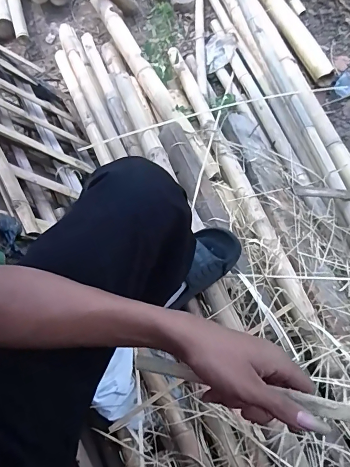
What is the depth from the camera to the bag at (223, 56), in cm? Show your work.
Opposite edges: (214, 34), (214, 72)
Real size across the line of sight ≈ 15.2 cm
Size in the image = 72 - 34 = 38 px
Focal length ≈ 360 px
Distance from the camera = focal length × real size / size in the image = 360 × 15.2 / 38 = 144.0 cm
